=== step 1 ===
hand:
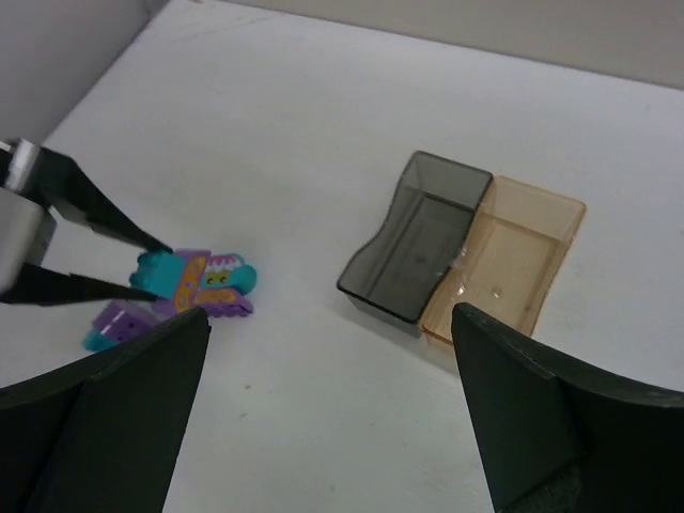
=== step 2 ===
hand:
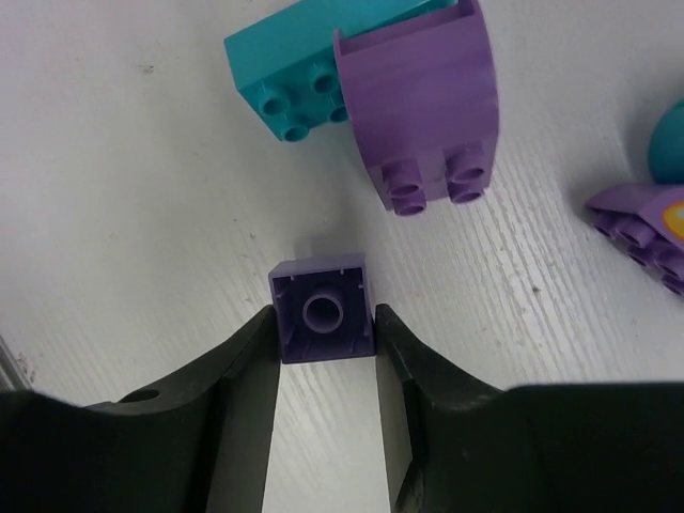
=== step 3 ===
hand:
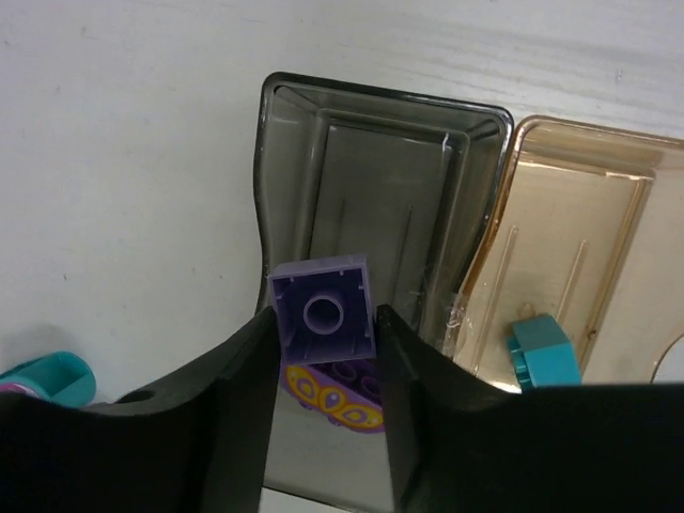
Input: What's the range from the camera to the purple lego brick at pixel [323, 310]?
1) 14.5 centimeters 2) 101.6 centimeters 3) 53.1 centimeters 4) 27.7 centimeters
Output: 1
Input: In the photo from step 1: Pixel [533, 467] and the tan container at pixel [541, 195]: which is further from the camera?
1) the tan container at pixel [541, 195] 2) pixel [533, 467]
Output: 1
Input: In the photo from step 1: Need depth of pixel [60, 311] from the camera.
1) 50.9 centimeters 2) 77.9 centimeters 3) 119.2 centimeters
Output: 1
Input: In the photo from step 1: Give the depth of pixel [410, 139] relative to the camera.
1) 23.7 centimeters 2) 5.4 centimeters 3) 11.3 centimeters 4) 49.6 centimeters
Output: 4
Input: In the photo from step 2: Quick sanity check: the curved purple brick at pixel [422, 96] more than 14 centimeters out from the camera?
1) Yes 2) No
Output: 2
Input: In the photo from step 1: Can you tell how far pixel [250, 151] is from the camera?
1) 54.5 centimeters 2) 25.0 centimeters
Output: 1
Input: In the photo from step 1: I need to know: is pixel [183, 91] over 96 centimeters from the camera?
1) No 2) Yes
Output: 1
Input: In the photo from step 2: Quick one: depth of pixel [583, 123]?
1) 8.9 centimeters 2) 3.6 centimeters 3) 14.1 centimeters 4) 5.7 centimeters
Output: 3
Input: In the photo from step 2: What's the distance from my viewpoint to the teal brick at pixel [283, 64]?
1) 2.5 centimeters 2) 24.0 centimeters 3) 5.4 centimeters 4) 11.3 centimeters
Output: 4
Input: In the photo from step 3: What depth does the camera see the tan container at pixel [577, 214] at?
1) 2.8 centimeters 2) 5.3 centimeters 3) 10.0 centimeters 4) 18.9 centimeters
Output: 4
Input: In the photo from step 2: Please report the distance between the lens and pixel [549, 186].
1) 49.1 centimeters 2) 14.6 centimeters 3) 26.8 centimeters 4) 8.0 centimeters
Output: 2
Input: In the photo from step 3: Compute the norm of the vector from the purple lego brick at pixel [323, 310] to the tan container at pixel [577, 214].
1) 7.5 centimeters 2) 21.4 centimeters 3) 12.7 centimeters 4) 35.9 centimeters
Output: 3
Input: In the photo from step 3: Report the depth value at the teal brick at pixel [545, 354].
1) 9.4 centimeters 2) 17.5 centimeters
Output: 2
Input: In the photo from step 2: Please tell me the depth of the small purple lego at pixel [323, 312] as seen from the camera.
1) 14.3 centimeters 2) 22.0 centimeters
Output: 1
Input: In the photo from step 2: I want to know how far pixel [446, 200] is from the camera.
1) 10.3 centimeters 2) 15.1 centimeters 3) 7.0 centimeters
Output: 2
